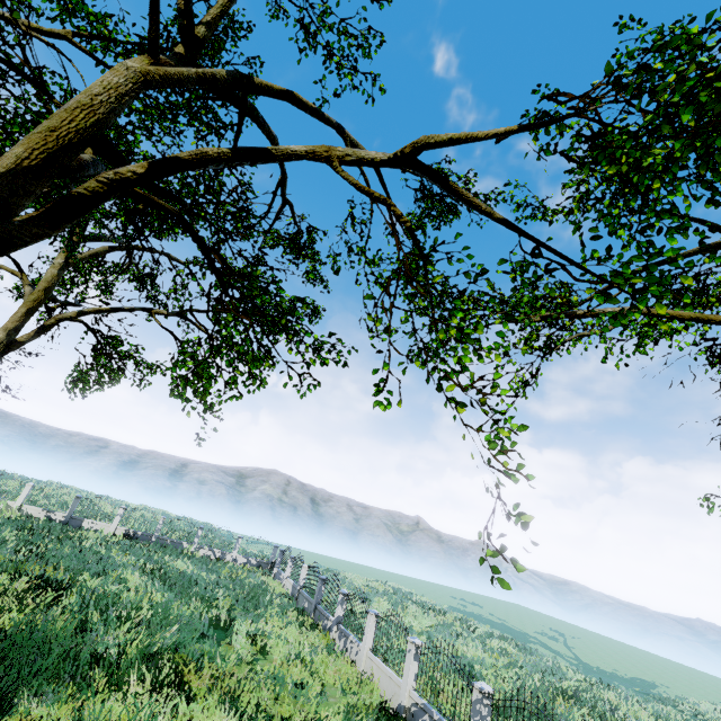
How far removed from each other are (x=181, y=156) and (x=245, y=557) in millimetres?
31310

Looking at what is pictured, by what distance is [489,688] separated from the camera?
958cm

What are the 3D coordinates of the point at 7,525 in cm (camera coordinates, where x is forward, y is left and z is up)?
(2175, 2131, -996)

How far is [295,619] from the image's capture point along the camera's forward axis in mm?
19141

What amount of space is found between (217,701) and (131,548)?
1825 cm

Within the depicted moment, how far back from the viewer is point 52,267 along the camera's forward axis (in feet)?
74.0

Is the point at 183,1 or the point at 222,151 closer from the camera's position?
the point at 222,151

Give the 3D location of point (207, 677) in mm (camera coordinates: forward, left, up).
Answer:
(9664, 4092, -8501)

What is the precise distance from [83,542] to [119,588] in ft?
22.0

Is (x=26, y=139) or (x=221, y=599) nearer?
(x=26, y=139)

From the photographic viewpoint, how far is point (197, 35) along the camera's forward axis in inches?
403

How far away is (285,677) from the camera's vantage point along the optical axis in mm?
12398

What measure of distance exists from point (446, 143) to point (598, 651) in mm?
57878

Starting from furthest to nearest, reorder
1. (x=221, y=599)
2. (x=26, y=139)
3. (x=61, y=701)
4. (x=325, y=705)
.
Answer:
(x=221, y=599) > (x=325, y=705) > (x=61, y=701) > (x=26, y=139)

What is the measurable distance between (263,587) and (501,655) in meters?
16.7

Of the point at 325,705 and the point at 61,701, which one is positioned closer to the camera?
the point at 61,701

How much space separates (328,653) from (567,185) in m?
23.9

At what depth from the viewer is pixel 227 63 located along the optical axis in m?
14.7

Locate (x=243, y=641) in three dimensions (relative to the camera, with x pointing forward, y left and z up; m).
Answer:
(13.73, 4.44, -10.71)

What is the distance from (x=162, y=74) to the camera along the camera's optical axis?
8.24 metres

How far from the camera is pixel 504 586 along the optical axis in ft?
17.9

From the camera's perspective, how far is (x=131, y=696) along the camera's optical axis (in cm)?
828

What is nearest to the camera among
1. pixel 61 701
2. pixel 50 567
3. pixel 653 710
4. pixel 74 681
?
pixel 61 701
